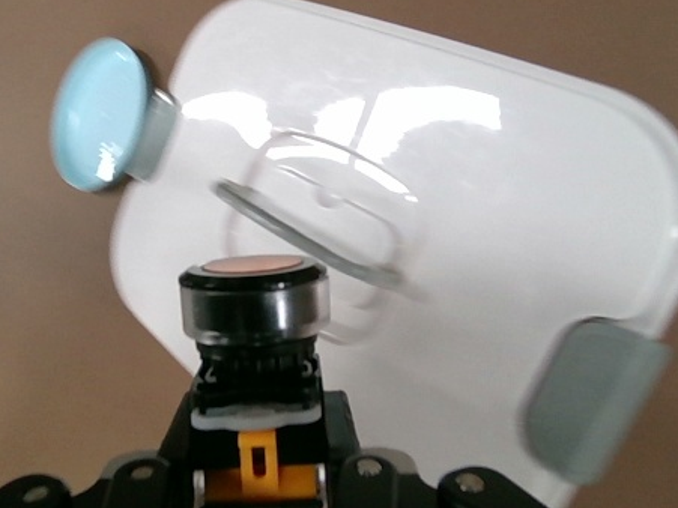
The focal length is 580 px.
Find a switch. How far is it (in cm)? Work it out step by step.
Position in the image: (256, 314)
Edge pixels: (197, 349), (315, 338)
Size in the image = √((315 − 197)² + (349 − 338)²) = 119 px
Real size ≈ 2.6 cm
Distance = focal length × real size / size in the image = 580 × 2.6 / 119 = 12.7 cm
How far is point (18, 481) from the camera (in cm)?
11.0
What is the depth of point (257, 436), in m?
0.123
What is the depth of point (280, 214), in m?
0.335
